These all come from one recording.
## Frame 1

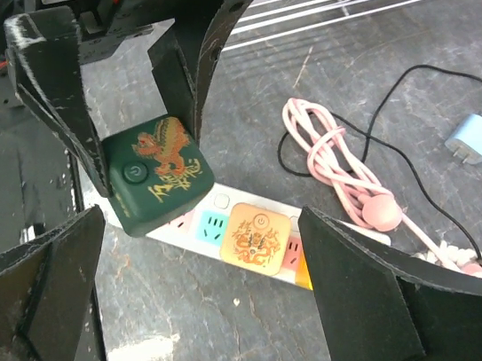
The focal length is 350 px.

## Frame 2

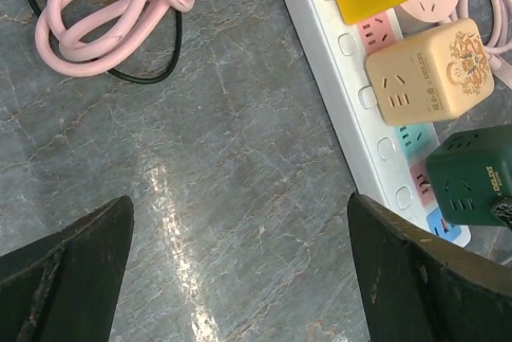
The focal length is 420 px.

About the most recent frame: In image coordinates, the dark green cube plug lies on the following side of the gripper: right.
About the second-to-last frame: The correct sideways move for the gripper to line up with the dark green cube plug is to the left.
